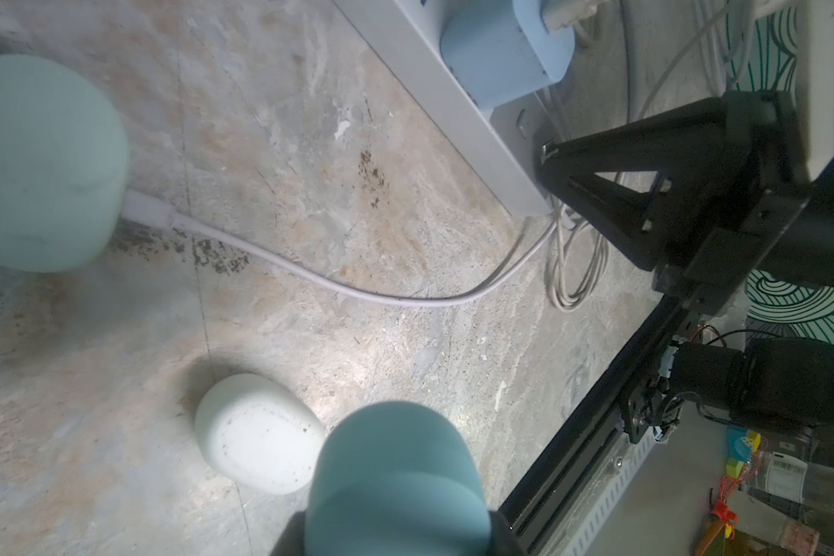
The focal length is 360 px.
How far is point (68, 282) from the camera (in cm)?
13.7
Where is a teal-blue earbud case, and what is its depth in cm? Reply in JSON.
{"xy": [396, 493], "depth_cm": 7.3}
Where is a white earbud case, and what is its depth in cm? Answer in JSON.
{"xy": [259, 430], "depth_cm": 15.6}
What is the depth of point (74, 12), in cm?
12.9
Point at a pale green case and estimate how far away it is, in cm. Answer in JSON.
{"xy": [27, 162], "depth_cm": 11.0}
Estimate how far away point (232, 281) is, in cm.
16.8
